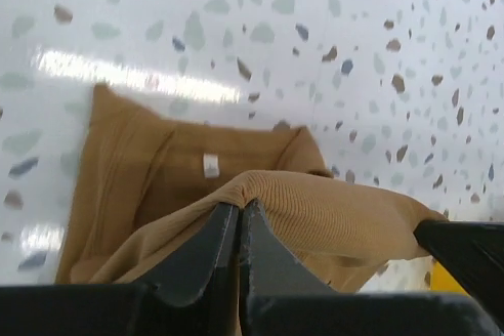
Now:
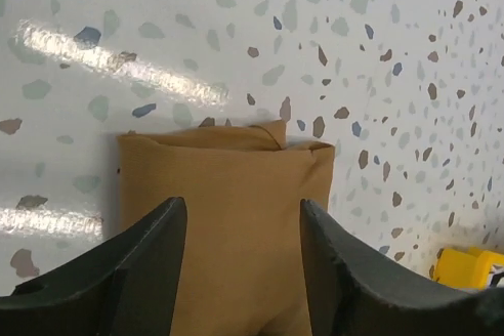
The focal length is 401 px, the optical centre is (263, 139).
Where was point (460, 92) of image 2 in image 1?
[436, 78]
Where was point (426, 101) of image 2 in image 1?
[392, 96]
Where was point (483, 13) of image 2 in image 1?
out of view
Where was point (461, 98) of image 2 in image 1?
[438, 85]
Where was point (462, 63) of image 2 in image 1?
[434, 45]
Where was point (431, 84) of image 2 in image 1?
[396, 76]
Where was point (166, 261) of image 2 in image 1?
on the gripper
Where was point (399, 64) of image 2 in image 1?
[348, 61]
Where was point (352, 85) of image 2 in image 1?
[290, 95]
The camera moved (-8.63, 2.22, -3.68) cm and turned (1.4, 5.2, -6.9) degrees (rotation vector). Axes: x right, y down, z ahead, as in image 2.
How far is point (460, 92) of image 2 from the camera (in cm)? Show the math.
Match in image 1: (436, 78)
Lens distortion: small
Without the rotation = (436, 78) rotated by (-1.4, -5.2, 6.9) degrees = (399, 108)
Shift in x = 399 − 460 = -61 px
Pixels from centre = 399 − 263 = 136 px
Depth = (focal length × move right − pixels from centre × move ahead) / shift = (401 × (-8.63) − 136 × (-3.68)) / (-61) = (-3460.63 − (-500.48)) / (-61) = -2960.15 / (-61) = 48.5 cm
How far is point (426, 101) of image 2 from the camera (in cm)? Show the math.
Match in image 1: (392, 96)
Lens distortion: small
Without the rotation = (392, 96) rotated by (-1.4, -5.2, 6.9) degrees = (356, 120)
Shift in x = 356 − 426 = -70 px
Pixels from centre = 356 − 263 = 93 px
Depth = (focal length × move right − pixels from centre × move ahead) / shift = (401 × (-8.63) − 93 × (-3.68)) / (-70) = (-3460.63 − (-342.24)) / (-70) = -3118.39 / (-70) = 44.5 cm
